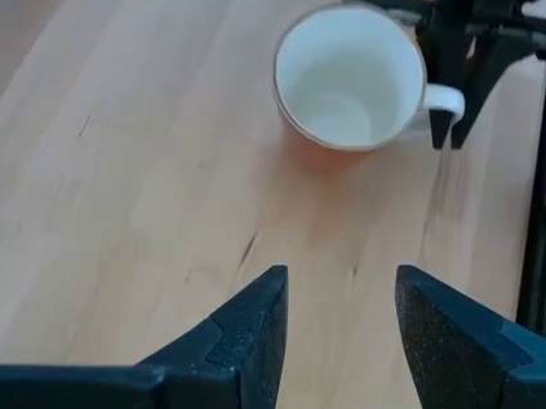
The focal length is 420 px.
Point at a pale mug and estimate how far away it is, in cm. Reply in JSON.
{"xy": [354, 92], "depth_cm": 27.8}
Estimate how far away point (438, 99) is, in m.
0.275
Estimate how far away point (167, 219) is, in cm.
33.9
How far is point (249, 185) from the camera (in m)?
0.358
